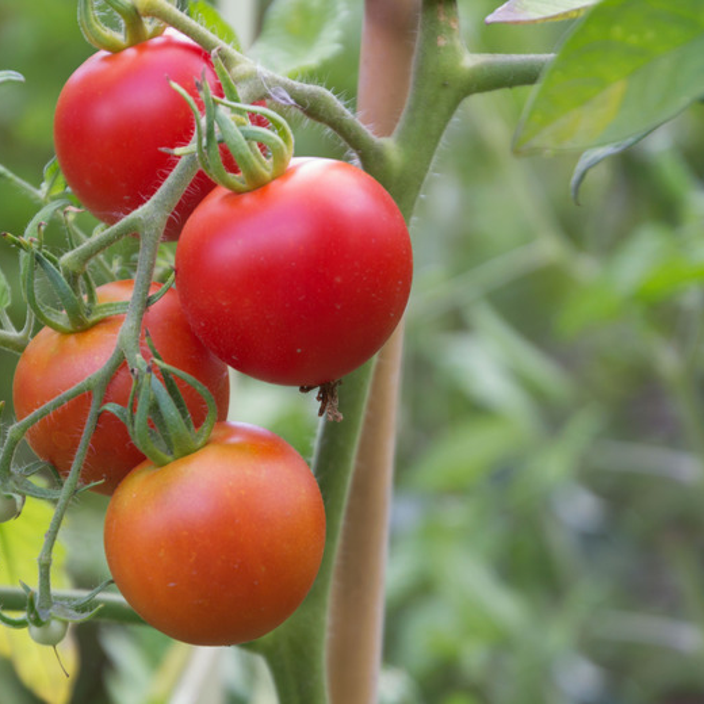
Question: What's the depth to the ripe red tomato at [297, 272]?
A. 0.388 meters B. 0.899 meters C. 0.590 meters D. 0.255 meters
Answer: A

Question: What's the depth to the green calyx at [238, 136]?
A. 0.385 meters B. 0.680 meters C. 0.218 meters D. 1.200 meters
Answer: A

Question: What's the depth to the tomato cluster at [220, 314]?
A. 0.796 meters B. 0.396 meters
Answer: B

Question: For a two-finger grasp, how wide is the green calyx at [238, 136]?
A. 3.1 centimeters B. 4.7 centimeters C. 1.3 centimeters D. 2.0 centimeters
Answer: A

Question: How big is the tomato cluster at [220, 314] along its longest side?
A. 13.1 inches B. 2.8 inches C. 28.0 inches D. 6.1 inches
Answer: D

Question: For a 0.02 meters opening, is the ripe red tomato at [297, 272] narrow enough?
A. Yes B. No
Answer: B

